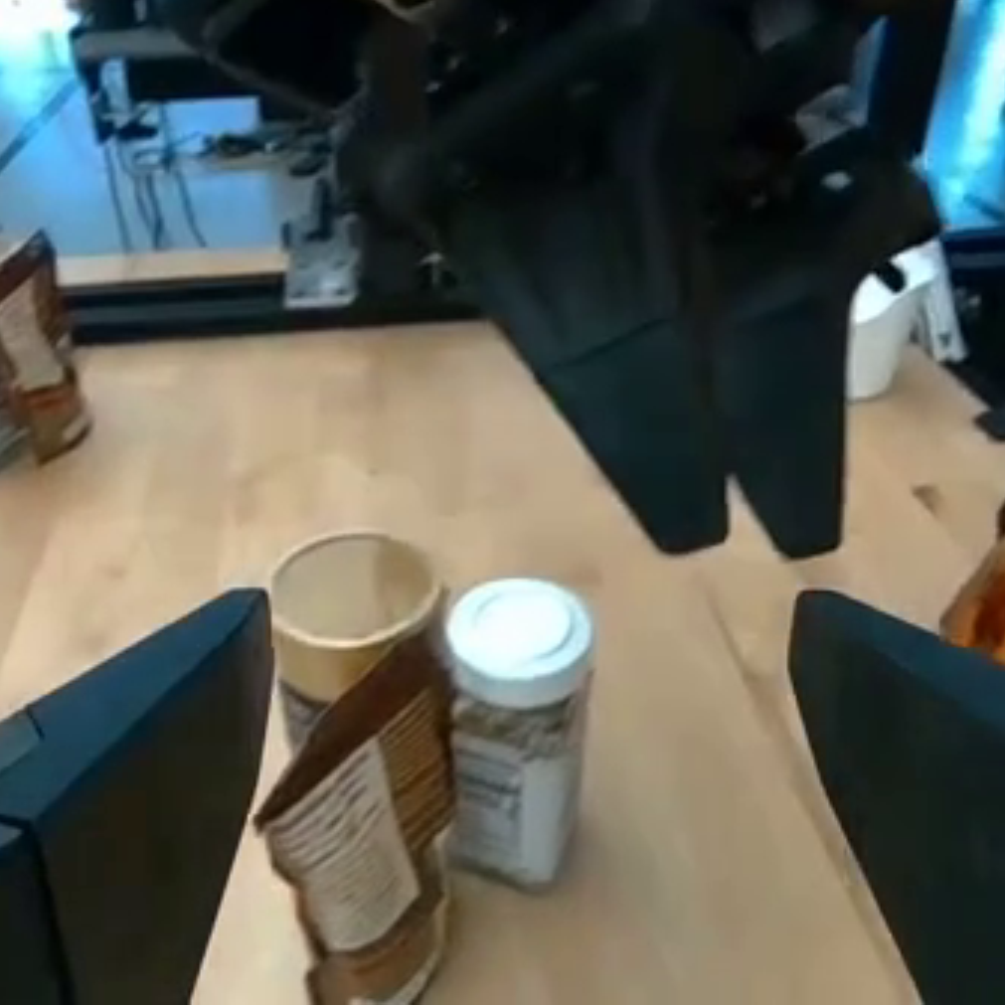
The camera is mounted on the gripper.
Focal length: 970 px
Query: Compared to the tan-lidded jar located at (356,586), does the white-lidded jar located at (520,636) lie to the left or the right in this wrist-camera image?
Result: right
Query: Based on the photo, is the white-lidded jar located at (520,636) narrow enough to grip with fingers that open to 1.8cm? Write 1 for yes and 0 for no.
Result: 0
